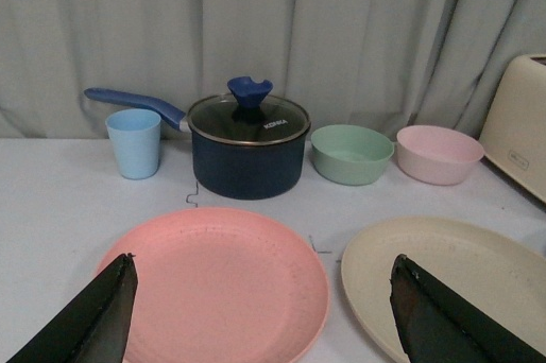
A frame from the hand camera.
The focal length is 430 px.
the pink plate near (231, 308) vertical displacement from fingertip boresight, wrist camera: down by 254 millimetres
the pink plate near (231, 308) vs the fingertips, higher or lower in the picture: lower
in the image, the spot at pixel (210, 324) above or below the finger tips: below
